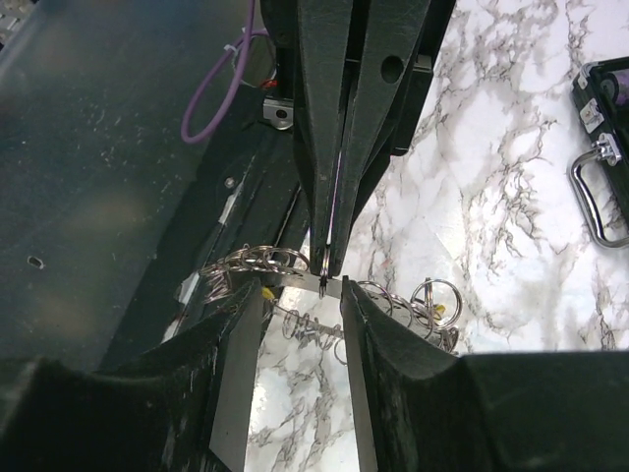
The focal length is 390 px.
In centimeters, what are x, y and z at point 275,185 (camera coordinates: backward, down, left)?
(-44.6, -6.1, 4.8)

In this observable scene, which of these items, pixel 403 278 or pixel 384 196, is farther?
pixel 384 196

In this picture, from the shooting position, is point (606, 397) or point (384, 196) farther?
point (384, 196)

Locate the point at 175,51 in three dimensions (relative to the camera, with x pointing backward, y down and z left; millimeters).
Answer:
(-530, -258, 196)

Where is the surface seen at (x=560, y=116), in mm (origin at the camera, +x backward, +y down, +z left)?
(-435, -139, -278)

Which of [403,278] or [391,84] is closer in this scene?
[391,84]

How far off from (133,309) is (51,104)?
32.6cm

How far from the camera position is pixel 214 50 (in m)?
0.522

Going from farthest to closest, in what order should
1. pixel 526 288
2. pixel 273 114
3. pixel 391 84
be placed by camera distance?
pixel 526 288 > pixel 273 114 > pixel 391 84

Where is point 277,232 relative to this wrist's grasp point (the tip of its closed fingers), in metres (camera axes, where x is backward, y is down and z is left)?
(-0.279, -0.026, 0.038)

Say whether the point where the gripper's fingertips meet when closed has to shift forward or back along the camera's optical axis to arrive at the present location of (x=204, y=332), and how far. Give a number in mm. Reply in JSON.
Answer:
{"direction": "back", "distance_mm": 54}

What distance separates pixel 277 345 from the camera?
1.270ft

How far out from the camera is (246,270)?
19.0 cm

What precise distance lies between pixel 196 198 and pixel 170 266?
0.278 ft

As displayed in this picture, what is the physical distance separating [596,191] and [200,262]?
1.408 ft

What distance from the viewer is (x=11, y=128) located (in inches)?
20.32

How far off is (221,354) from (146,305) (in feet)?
1.203

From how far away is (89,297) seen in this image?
0.424 metres

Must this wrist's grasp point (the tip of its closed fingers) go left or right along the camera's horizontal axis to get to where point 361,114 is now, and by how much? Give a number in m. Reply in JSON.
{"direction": "right", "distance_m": 0.023}

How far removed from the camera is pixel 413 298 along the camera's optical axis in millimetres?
371

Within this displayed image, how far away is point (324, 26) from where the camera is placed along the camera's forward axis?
13.5 centimetres

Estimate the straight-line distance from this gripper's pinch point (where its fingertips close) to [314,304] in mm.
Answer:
252

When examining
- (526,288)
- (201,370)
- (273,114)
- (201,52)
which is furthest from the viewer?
(201,52)

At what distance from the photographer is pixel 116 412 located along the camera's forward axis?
48mm

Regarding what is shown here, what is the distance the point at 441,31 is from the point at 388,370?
15.4cm

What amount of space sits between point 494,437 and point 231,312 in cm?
8.9

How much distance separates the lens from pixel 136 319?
1.341 ft
